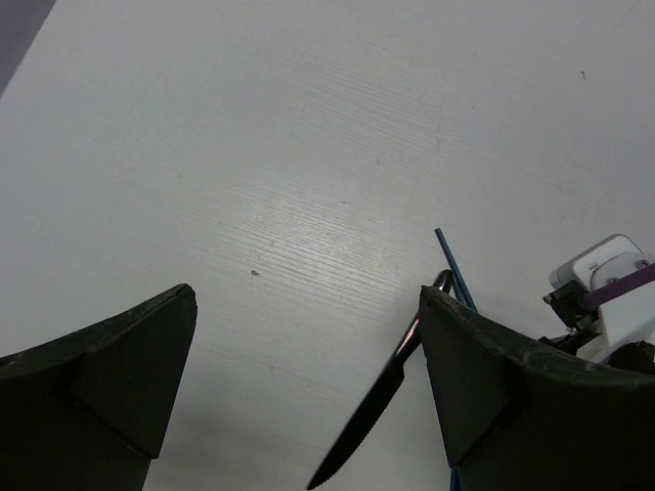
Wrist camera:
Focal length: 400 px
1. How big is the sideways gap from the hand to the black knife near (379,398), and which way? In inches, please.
That's 2.2 in right.
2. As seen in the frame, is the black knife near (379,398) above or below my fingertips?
The black knife near (379,398) appears below the fingertips in the frame.
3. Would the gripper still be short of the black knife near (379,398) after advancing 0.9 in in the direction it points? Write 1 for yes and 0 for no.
1
